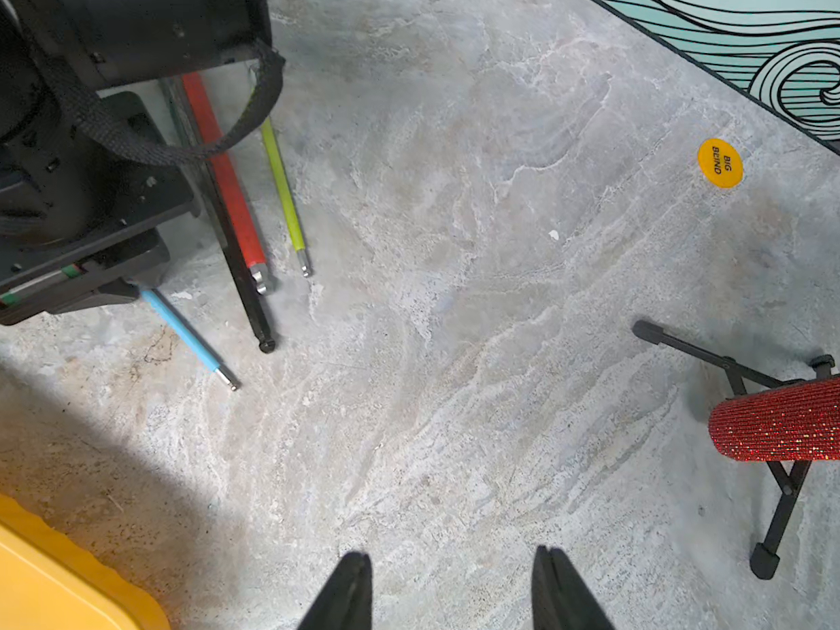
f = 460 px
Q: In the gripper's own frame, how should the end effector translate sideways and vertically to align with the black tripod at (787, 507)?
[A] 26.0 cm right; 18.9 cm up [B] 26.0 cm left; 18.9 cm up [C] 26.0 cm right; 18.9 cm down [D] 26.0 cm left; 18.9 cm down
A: [C] 26.0 cm right; 18.9 cm down
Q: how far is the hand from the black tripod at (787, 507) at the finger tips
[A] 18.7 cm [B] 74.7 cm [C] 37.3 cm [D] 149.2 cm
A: [C] 37.3 cm
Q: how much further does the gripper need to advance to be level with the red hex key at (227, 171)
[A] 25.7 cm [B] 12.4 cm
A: [A] 25.7 cm
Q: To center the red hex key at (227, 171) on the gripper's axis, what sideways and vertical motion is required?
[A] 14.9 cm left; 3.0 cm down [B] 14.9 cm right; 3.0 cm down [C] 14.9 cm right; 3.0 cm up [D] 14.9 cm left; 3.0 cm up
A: [D] 14.9 cm left; 3.0 cm up
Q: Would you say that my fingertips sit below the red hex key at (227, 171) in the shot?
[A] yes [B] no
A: [A] yes
